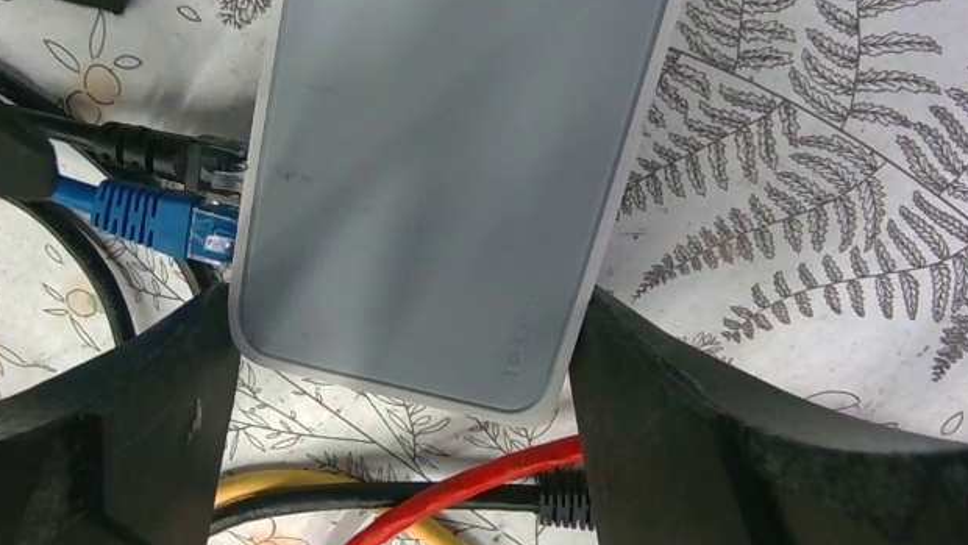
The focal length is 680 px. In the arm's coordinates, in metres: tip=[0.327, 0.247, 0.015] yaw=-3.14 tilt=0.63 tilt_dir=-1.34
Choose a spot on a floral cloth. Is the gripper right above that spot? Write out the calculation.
Floral cloth: pixel (840, 230)
Where the gripper would land: (404, 298)
Offset right in the image ≈ 0.092 m
Offset up in the image ≈ 0.016 m
Image right, in the arm's axes = (cos(yaw), sin(yaw)) = (cos(-3.14), sin(-3.14)) = (-1.000, -0.002)
Image up, in the arm's axes = (-sin(yaw), cos(yaw)) = (0.002, -1.000)
Move = offset right × image right + offset up × image up = 0.092 × (-1.000, -0.002) + 0.016 × (0.002, -1.000) = (-0.092, -0.016) m
New position = tip + move = (0.327, 0.247) + (-0.092, -0.016) = (0.235, 0.231) m
Length of the move = √((-0.092)² + (-0.016)²) = 0.093 m
Lined up (within 0.02 m)? 0.093 ≥ 0.02, so no
